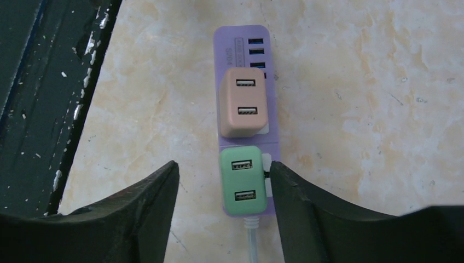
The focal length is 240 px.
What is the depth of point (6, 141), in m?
0.212
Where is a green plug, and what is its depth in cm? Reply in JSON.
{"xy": [242, 172], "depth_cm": 14.0}
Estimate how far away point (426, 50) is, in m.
0.235
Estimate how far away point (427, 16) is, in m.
0.240
